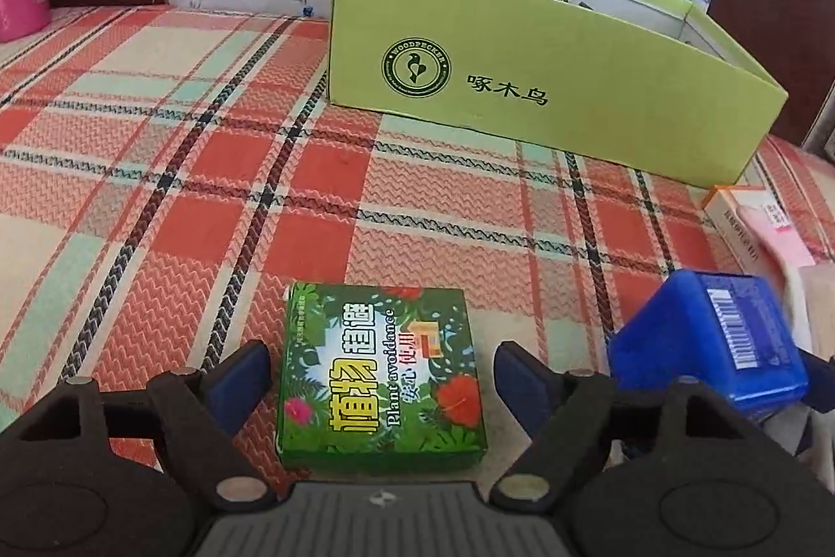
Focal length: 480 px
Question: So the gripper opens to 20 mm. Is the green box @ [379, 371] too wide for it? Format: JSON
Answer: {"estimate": true}

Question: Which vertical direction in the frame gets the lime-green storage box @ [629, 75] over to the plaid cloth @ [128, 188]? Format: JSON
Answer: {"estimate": "down"}

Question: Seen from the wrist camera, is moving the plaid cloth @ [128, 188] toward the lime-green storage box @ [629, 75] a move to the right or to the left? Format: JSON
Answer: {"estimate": "right"}

